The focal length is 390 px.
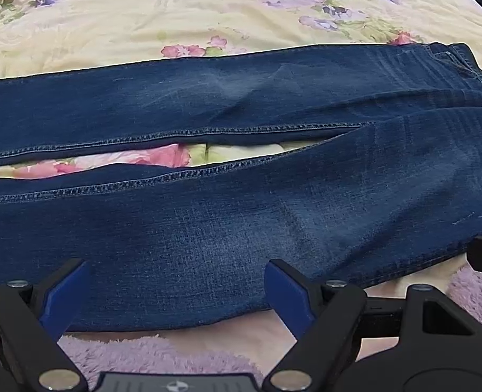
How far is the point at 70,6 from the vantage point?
668mm

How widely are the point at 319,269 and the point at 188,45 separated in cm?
42.3

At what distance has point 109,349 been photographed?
0.27 metres

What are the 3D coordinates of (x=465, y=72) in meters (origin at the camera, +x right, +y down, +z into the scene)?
(0.404, -0.205, 0.588)

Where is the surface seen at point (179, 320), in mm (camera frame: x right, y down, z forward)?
(-45, 97, 290)

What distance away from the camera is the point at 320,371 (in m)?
0.07

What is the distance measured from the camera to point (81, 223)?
333mm

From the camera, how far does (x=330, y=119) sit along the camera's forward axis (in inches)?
18.87

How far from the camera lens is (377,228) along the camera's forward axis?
0.36 metres

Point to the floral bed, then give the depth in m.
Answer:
[122,10], 0.664 m

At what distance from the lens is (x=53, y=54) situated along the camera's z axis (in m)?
0.54

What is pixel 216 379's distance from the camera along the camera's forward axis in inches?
2.51

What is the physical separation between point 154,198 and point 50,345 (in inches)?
11.69

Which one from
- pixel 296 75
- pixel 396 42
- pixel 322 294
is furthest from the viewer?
pixel 396 42

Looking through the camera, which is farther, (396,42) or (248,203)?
(396,42)

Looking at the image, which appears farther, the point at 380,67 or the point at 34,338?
the point at 380,67

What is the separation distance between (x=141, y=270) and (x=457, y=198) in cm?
35.1

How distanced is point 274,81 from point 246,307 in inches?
13.21
